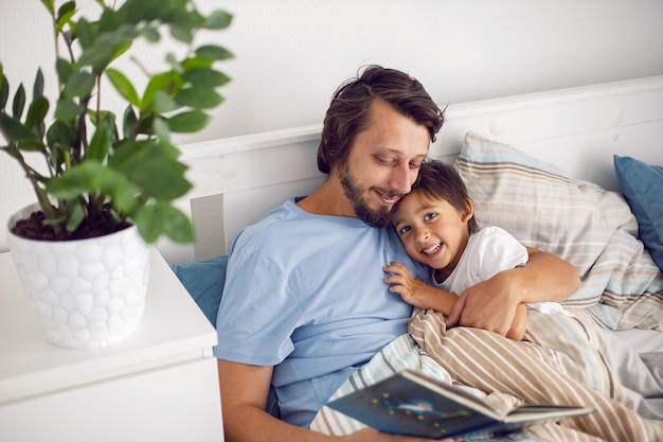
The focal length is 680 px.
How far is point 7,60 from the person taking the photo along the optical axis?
1.38 m

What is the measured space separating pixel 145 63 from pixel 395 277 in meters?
0.72

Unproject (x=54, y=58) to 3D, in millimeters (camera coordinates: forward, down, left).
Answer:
(1406, -334, 571)

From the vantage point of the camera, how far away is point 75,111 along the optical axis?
2.86 ft

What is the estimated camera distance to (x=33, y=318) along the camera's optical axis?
3.71 ft

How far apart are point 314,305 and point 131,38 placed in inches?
28.0

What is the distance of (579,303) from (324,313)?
27.7 inches

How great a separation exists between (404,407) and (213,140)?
841mm

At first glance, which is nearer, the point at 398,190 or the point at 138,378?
the point at 138,378

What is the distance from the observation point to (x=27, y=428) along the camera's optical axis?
0.99 metres

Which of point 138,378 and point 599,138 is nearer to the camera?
point 138,378

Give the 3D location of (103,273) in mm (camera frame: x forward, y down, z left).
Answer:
(949, 74, 317)

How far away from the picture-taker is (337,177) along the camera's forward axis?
1.53m

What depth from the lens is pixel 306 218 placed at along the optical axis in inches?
58.0

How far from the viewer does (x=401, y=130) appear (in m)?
1.46

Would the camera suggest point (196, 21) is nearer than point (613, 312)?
Yes

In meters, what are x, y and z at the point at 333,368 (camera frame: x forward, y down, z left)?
(1.36, 0.29, 0.00)

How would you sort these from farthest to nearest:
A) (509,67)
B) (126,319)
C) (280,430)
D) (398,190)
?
1. (509,67)
2. (398,190)
3. (280,430)
4. (126,319)

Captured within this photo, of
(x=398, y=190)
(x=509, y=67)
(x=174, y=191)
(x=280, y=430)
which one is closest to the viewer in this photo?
(x=174, y=191)

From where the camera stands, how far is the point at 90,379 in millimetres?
1012

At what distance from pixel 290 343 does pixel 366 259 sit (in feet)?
0.86

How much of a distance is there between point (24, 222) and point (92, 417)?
307 millimetres

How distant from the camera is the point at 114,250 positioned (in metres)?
0.95
